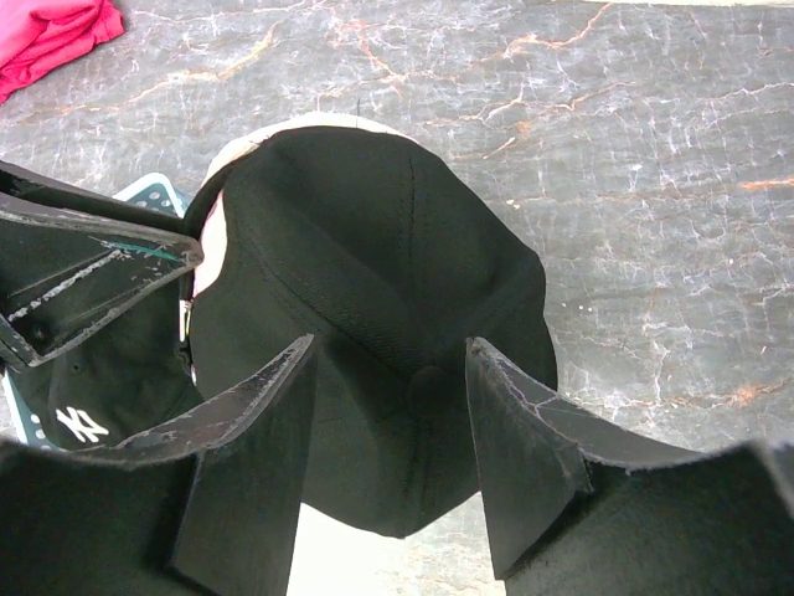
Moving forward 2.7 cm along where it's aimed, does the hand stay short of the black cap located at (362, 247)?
yep

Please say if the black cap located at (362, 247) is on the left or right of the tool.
left

